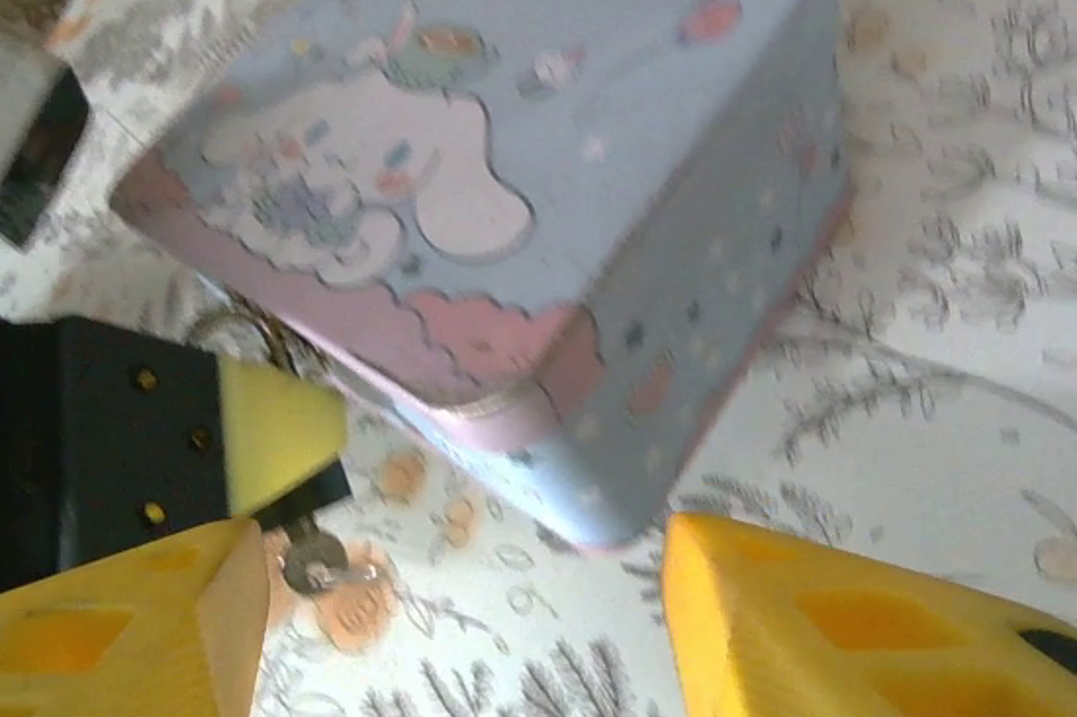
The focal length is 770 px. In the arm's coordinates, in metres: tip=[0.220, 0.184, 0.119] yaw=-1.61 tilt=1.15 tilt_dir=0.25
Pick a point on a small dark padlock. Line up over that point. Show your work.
Small dark padlock: pixel (300, 494)
Spot straight below the gripper: (731, 665)
Offset right in the picture ≈ -0.080 m
Offset up in the picture ≈ 0.039 m
Picture right, in the arm's axes = (cos(yaw), sin(yaw)) = (cos(-1.61), sin(-1.61)) = (-0.039, -0.999)
Picture up, in the arm's axes = (-sin(yaw), cos(yaw)) = (0.999, -0.039)
Move = offset right × picture right + offset up × picture up = -0.080 × (-0.039, -0.999) + 0.039 × (0.999, -0.039) = (0.042, 0.078) m
New position = tip + move = (0.220, 0.184) + (0.042, 0.078) = (0.262, 0.262) m
Distance to move = √(0.042² + 0.078²) = 0.089 m
Already lined up (within 0.02 m)? 0.089 ≥ 0.02, so no
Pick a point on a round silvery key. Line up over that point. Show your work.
Round silvery key: pixel (314, 563)
Spot straight below the gripper: (731, 665)
Offset right in the picture ≈ -0.085 m
Offset up in the picture ≈ 0.027 m
Picture right, in the arm's axes = (cos(yaw), sin(yaw)) = (cos(-1.61), sin(-1.61)) = (-0.039, -0.999)
Picture up, in the arm's axes = (-sin(yaw), cos(yaw)) = (0.999, -0.039)
Move = offset right × picture right + offset up × picture up = -0.085 × (-0.039, -0.999) + 0.027 × (0.999, -0.039) = (0.030, 0.084) m
New position = tip + move = (0.220, 0.184) + (0.030, 0.084) = (0.250, 0.268) m
Distance to move = √(0.030² + 0.084²) = 0.089 m
Already lined up (within 0.02 m)? 0.089 ≥ 0.02, so no
